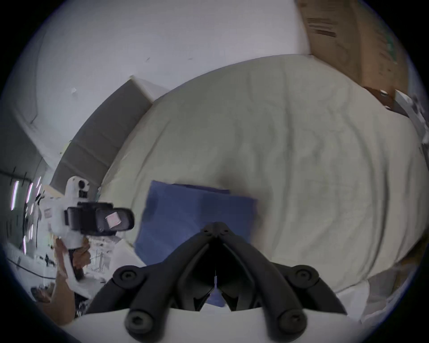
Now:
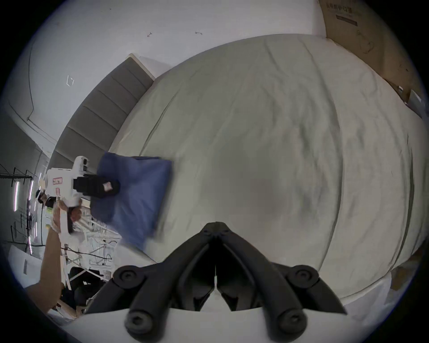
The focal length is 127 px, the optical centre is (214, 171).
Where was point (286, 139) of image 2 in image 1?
[244, 161]
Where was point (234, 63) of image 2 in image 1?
[218, 91]
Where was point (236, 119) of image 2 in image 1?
[210, 146]
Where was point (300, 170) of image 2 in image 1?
[251, 185]
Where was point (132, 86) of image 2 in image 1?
[133, 108]
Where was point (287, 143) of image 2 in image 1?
[244, 164]
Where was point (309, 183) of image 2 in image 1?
[258, 195]
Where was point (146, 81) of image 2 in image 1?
[144, 104]
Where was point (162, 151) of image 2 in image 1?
[156, 170]
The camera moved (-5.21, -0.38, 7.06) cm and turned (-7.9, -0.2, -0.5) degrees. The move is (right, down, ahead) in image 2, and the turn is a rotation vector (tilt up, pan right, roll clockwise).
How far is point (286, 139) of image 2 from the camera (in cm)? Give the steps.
In image 1: (244, 161)
Lens distortion: too large to triangulate
Depth ≈ 17.7 cm
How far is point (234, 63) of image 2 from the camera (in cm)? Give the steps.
In image 1: (218, 91)
Lens distortion: too large to triangulate
Depth ≈ 36.3 cm
